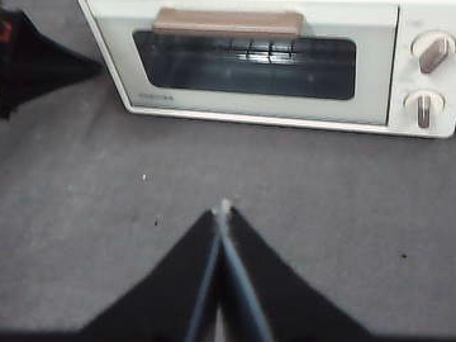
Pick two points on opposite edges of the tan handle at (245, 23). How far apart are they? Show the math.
Physical span ≈ 13.1 cm
Edge pixels: (155, 21), (302, 25)
Span in pixels = sqrt((302 - 155)^2 + (25 - 21)^2) = 147 px
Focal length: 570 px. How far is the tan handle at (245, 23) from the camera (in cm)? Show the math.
Distance = focal length * physical span / span in pixels = 570 * 13.1 / 147 = 50.8 cm
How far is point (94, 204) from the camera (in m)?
0.619
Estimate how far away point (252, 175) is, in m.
0.617
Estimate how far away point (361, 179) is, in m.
0.595
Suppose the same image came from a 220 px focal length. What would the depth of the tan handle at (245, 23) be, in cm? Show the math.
Distance = focal length * physical span / span in pixels = 220 * 13.1 / 147 = 19.6 cm
